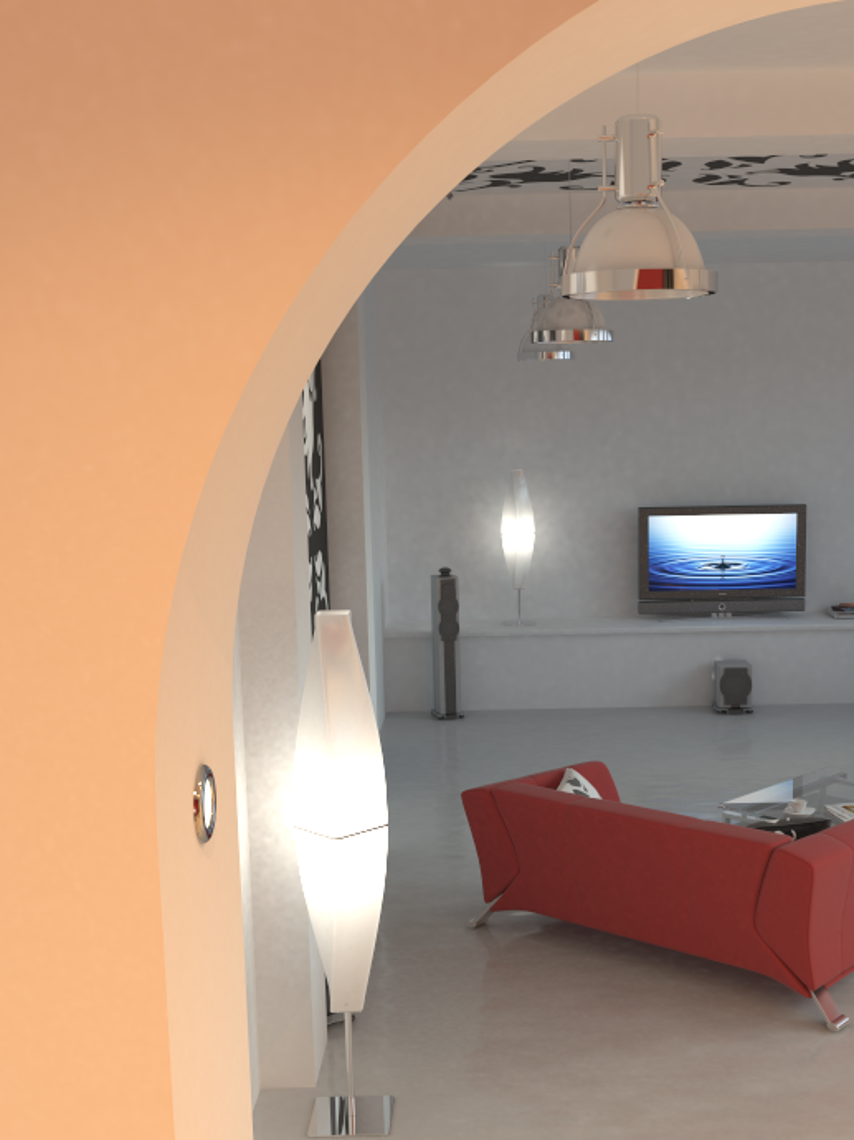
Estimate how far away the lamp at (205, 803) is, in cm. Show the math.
Opposite edges: (204, 764), (204, 843)
Actual span ~ 10.3 cm
Apparent span = 843 - 764 = 79 px
Focal length ~ 1460 px
Distance = focal length * actual span / apparent span = 1460 * 10.3 / 79 = 190.4 cm
